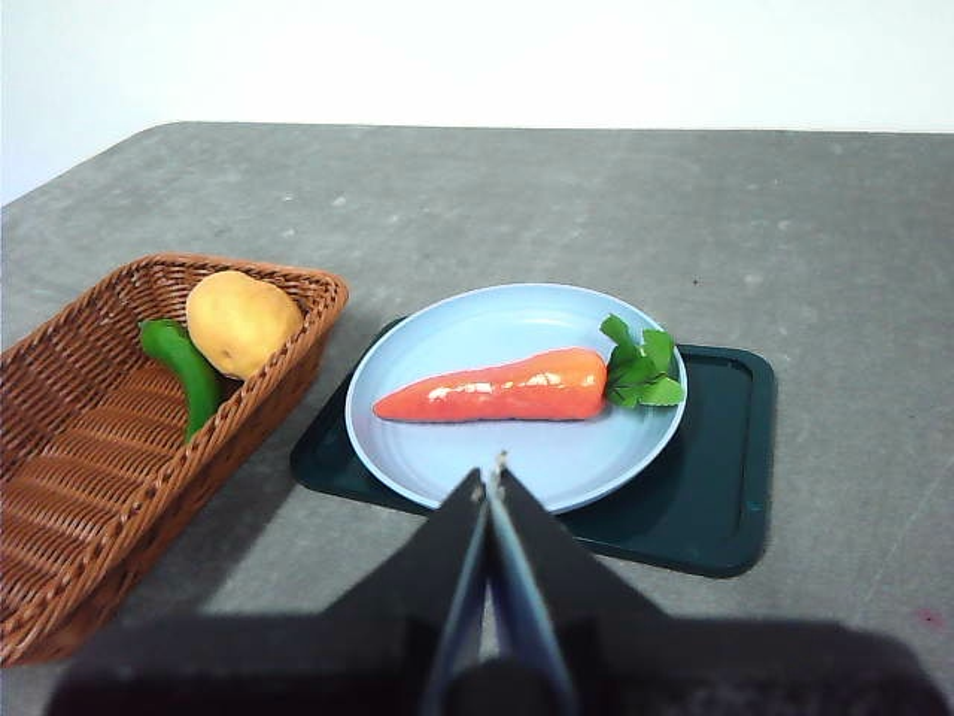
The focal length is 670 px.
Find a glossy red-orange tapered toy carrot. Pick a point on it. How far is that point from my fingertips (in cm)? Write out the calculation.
Where the fingertips would meet: pixel (494, 517), depth: about 12.3 cm
Glossy red-orange tapered toy carrot: pixel (500, 385), depth: about 38.2 cm
Ahead = object depth - fingertip depth = 38.2 - 12.3 = 25.9 cm
Right of the fingertips: about 0.5 cm
Down from the fingertips: about -1.3 cm
Straight-line distance = sqrt(ahead^2 + right^2 + down^2) = sqrt(25.9^2 + 0.5^2 + (-1.3)^2) = 25.9 cm
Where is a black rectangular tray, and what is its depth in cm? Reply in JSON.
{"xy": [716, 478], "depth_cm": 35.5}
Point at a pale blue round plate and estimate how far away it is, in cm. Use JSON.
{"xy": [449, 449], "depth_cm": 38.8}
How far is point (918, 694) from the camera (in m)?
0.053
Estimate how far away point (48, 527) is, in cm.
37.8
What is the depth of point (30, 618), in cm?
27.4
